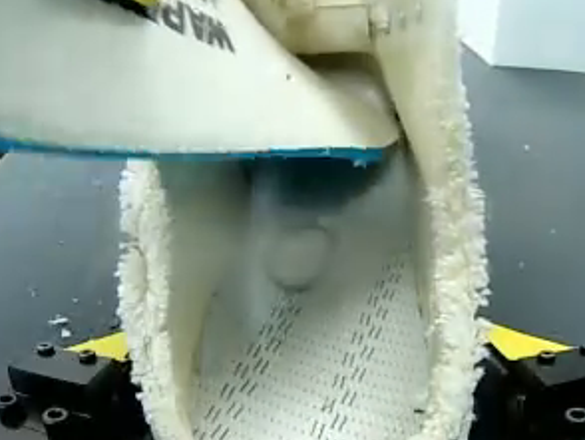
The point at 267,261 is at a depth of 13.1 cm.
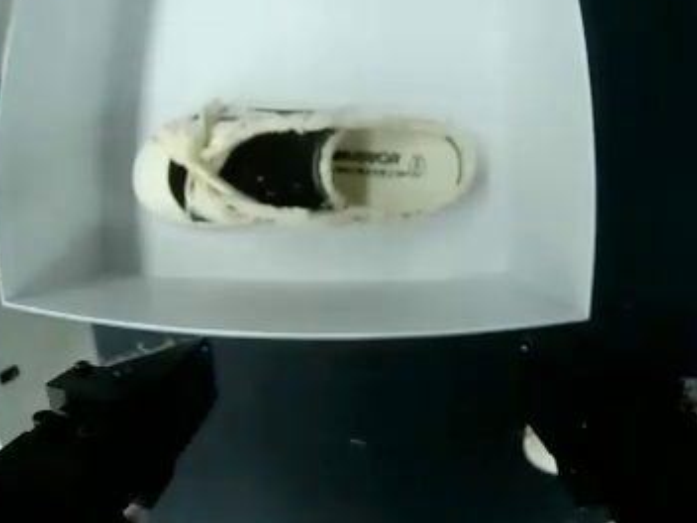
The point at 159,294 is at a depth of 29.0 cm.
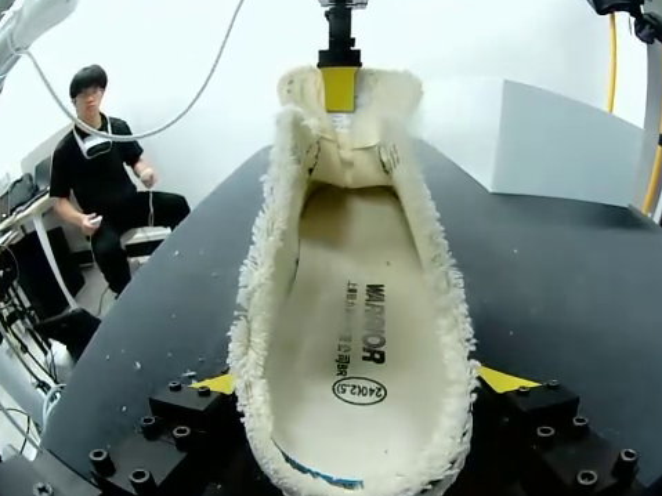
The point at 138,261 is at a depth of 165.6 cm.
